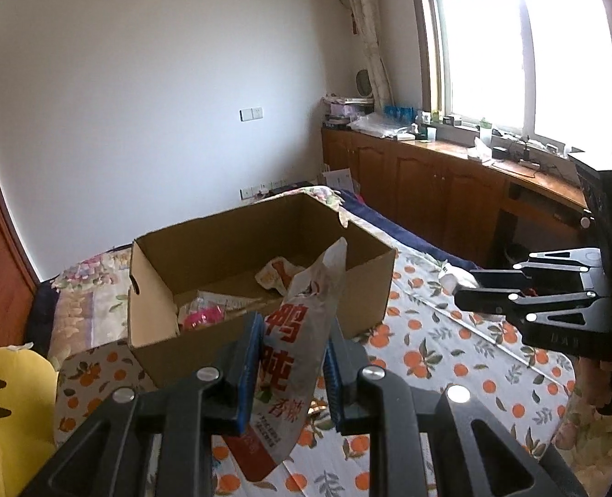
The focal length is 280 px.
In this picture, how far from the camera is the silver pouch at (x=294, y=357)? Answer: It's roughly 9 centimeters from the lens.
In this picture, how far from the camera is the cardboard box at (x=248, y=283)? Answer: It's roughly 47 centimeters from the lens.
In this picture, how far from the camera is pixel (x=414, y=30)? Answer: It's roughly 144 centimeters from the lens.
